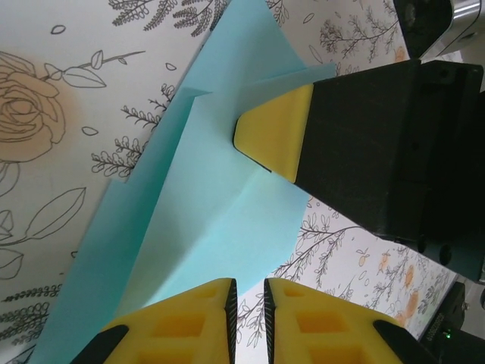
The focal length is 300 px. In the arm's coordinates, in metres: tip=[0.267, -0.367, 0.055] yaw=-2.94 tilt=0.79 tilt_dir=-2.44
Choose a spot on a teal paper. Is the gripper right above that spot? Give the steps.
Teal paper: at (255, 53)
Spot straight below the gripper: (187, 258)
Error right in the picture: about 0.036 m
Error up in the picture: about 0.088 m
Picture right, in the arm's axes = (cos(yaw), sin(yaw)) = (cos(-2.94), sin(-2.94)) = (-0.980, -0.200)
Picture up, in the arm's axes = (-sin(yaw), cos(yaw)) = (0.200, -0.980)
Move = error right * picture right + error up * picture up = 0.036 * (-0.980, -0.200) + 0.088 * (0.200, -0.980) = (-0.018, -0.093) m
Goal = tip + move = (0.267, -0.367) + (-0.018, -0.093) = (0.249, -0.460) m
Length of the move = sqrt((-0.018)^2 + (-0.093)^2) = 0.095 m
Lined up (within 0.02 m)? 0.095 >= 0.02, so no
